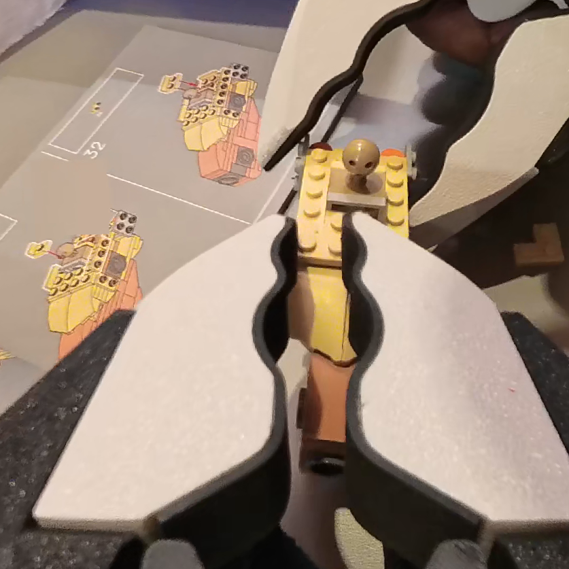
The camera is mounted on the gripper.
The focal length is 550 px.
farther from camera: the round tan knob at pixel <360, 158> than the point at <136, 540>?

yes

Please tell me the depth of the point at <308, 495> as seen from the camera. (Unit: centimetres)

17 centimetres

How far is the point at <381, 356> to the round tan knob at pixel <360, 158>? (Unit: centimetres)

7 centimetres

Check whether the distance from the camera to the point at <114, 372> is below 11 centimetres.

yes

